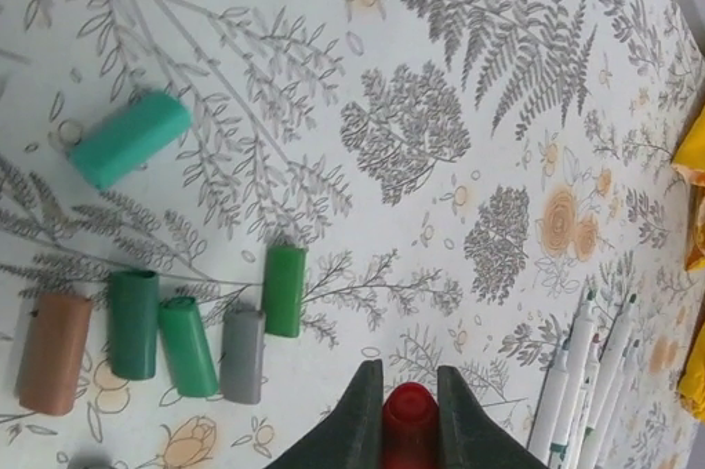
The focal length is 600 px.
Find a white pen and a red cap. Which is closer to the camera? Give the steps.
White pen: at (582, 323), depth ≈ 39.0 cm
Red cap: at (411, 408), depth ≈ 11.8 cm
Compare the depths: 11.8 < 39.0
Closer to the camera: red cap
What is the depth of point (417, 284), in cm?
26.5
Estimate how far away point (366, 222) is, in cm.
23.3
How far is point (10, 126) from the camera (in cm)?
13.8
